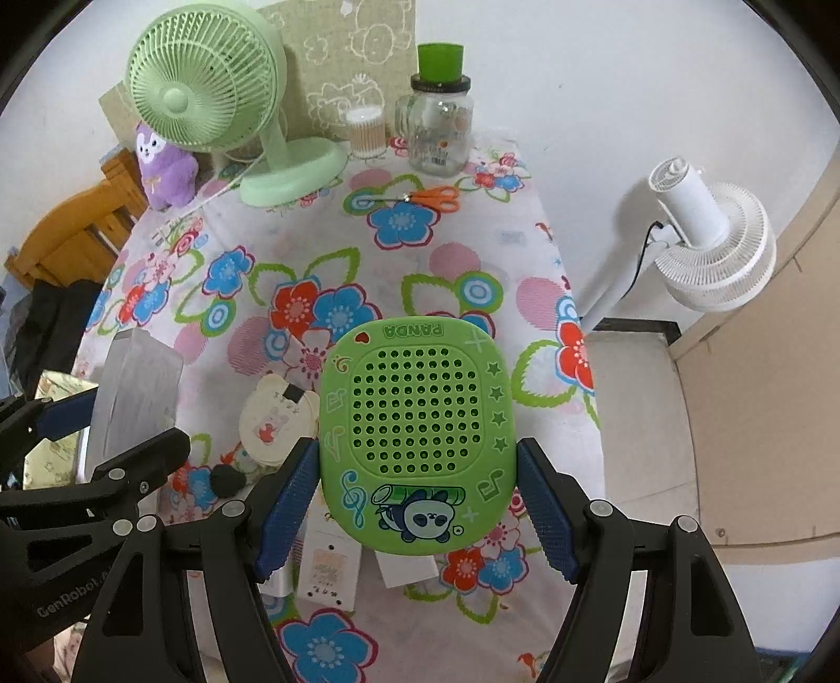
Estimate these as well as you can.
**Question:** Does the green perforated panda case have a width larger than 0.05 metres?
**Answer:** yes

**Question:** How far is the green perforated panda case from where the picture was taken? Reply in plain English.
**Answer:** 0.112 metres or so.

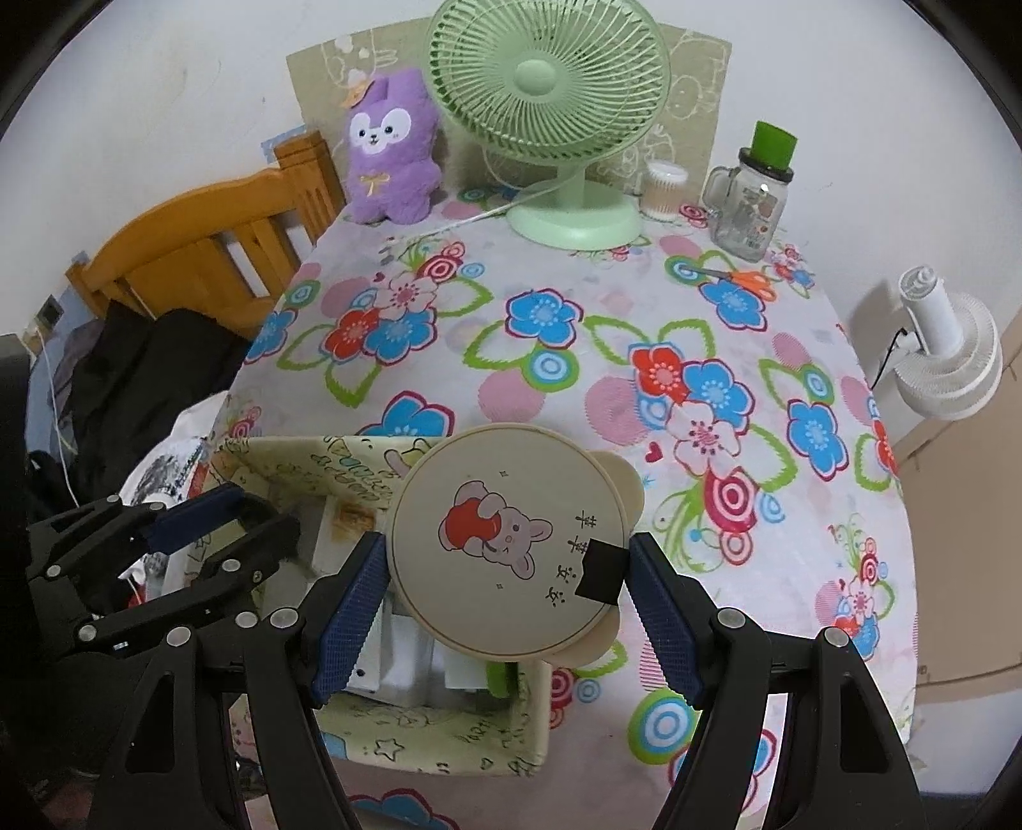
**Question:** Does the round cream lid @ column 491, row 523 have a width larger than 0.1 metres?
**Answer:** no

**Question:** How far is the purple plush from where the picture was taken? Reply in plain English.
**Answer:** 0.403 metres or so.

